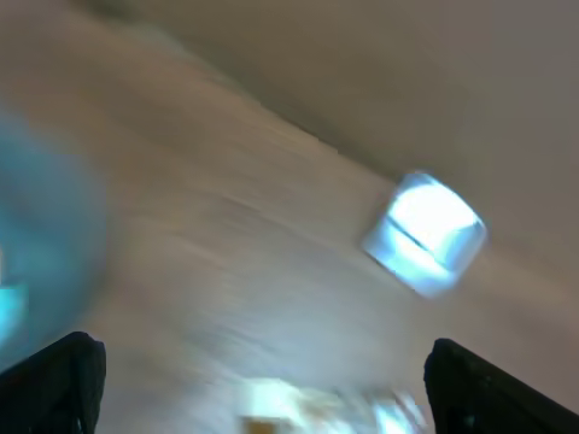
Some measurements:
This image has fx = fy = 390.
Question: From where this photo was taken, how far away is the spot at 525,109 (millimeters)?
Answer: 466

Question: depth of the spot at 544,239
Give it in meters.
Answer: 0.634

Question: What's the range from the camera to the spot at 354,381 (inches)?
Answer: 21.0

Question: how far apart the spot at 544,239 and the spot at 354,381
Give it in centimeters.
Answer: 37.5

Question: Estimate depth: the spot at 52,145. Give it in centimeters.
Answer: 53.8

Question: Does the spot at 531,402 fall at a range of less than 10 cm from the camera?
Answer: yes

